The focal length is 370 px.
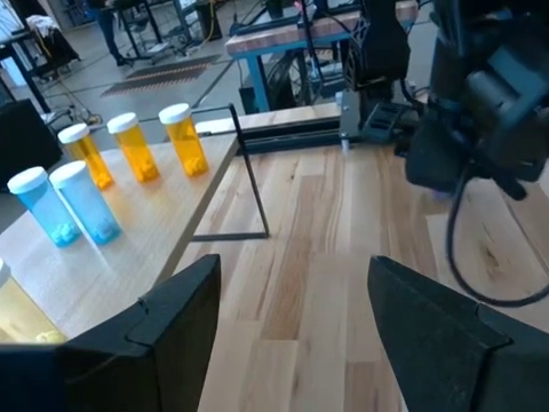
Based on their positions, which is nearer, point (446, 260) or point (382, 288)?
point (382, 288)

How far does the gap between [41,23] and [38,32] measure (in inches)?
5.30

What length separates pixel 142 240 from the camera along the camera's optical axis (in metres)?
0.279

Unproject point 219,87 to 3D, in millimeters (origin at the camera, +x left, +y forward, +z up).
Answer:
(541, 3610, 1155)

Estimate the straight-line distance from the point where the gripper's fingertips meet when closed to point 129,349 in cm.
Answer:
6.2

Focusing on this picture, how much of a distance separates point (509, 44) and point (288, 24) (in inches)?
58.64

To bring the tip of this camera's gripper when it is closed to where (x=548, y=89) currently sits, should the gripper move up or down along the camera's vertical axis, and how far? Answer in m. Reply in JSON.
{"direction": "up", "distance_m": 0.102}

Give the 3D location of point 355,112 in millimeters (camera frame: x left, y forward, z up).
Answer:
(-141, 653, 163)

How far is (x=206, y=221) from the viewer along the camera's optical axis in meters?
0.541

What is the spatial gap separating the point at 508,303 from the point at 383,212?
175 millimetres

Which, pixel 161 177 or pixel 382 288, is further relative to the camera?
pixel 161 177

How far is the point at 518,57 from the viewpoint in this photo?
273 mm

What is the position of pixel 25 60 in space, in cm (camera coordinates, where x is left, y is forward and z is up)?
(250.8, 366.4, 147.1)

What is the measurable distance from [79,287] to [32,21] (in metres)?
4.879

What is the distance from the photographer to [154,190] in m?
0.338

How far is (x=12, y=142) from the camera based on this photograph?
2832mm

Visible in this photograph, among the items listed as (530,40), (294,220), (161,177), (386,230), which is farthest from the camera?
(294,220)

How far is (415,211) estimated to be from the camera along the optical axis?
45.7 cm

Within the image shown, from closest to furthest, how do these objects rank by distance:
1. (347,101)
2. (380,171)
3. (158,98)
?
(380,171) < (347,101) < (158,98)

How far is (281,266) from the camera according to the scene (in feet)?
1.424

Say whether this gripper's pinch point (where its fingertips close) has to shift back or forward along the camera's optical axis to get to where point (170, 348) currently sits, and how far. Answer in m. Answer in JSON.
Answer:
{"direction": "back", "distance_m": 0.047}

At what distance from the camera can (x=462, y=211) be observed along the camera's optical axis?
17.24 inches

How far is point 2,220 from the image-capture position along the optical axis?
2.588 meters

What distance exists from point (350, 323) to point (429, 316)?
0.957ft

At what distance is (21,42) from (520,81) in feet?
14.805

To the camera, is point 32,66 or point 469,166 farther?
point 32,66

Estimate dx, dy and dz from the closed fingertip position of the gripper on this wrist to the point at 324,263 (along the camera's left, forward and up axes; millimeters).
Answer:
(-48, 311, -45)
